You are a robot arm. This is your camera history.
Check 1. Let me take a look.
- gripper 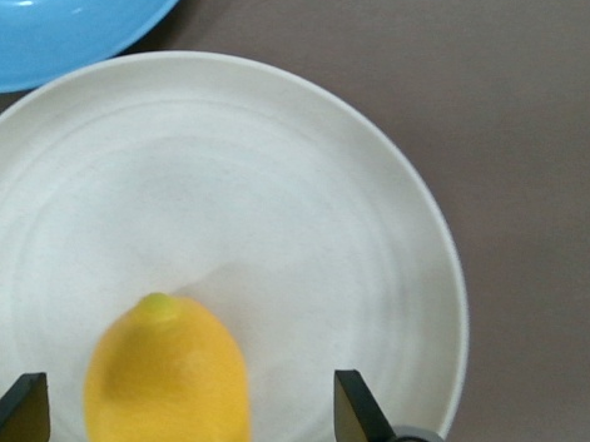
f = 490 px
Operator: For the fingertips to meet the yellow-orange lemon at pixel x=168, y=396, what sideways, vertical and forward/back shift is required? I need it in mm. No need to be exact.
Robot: 9 to the left; 10 down; 8 forward
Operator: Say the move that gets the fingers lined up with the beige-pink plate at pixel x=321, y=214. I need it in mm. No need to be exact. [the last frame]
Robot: 53 to the right; 50 up
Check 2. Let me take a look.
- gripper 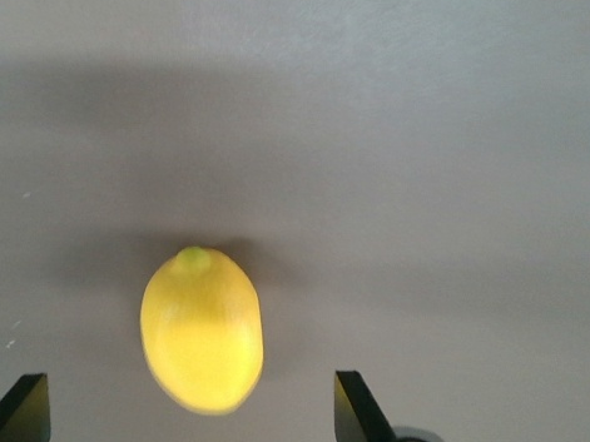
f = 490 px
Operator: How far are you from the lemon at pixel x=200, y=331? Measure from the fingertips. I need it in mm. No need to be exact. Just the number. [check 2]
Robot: 69
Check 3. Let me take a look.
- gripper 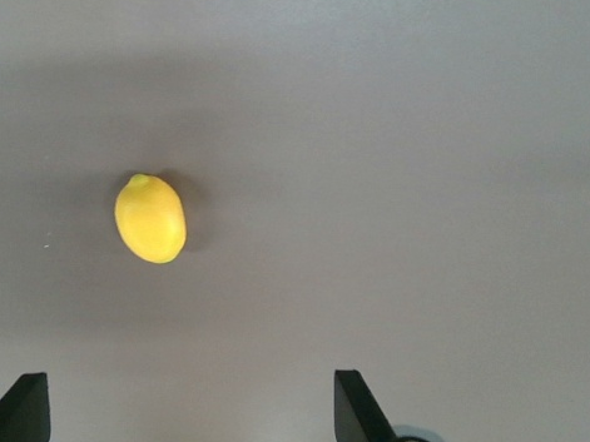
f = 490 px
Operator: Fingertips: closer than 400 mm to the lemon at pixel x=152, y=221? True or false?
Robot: True.
